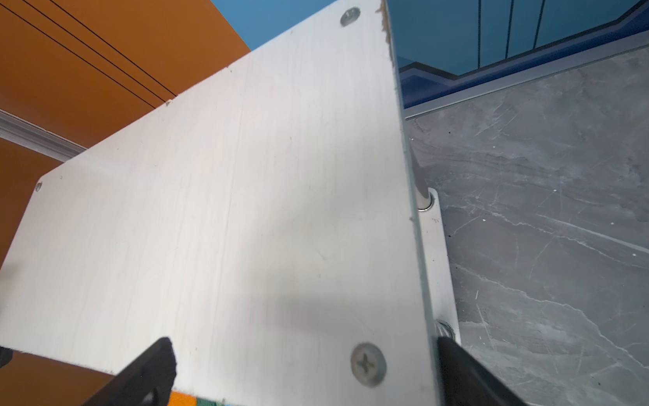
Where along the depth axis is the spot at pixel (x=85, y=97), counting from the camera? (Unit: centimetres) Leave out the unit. 50.9
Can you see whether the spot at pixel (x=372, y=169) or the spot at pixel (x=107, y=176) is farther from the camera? spot at pixel (x=107, y=176)
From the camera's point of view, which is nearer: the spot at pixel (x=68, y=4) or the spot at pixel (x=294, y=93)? spot at pixel (x=294, y=93)
